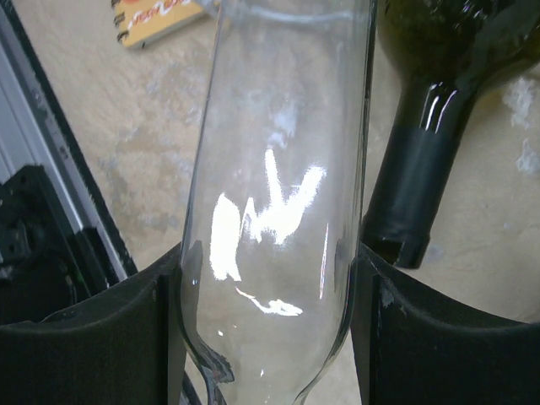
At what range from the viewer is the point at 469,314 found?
74mm

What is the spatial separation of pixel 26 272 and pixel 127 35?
174mm

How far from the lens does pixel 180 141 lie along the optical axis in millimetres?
252

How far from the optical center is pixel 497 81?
0.480ft

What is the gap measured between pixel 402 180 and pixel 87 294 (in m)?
0.23

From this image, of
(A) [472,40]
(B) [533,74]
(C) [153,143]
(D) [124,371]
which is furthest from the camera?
(C) [153,143]

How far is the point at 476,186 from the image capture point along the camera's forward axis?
7.42 inches

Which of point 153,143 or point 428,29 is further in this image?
point 153,143

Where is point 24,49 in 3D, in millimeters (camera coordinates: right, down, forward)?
(-205, -128, 308)

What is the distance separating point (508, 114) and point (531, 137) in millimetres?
16

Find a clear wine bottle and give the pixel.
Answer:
[281, 152]

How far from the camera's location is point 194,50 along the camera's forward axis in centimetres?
24.6

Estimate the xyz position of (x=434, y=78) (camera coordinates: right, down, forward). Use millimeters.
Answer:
(66, -50, 146)

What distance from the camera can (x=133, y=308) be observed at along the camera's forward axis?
79mm

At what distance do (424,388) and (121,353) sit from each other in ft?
0.18

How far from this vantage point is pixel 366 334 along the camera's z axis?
0.330 ft

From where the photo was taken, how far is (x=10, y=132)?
30.8 cm

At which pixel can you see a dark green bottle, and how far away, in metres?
(424, 160), 0.147 metres

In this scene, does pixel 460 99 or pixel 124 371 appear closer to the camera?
pixel 124 371
